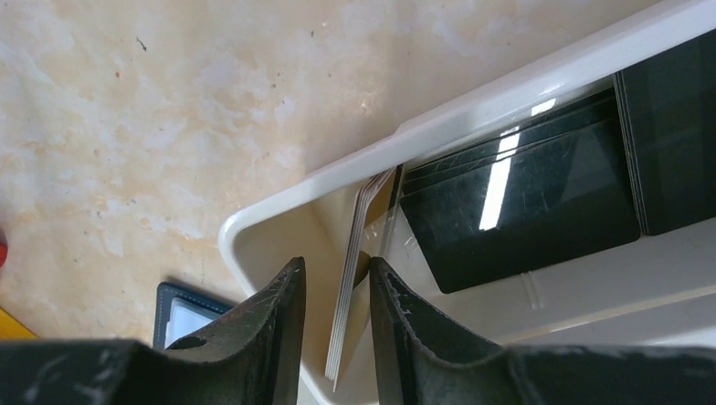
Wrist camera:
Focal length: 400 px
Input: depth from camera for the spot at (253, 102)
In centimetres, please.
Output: 18.3 centimetres
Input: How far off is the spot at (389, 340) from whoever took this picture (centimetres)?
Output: 8.4 centimetres
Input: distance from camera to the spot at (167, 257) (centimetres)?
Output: 22.8 centimetres
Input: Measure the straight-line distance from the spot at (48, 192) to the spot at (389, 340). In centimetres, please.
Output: 24.1 centimetres
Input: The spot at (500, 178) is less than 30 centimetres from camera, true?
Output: yes
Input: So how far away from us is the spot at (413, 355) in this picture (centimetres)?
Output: 6.5 centimetres
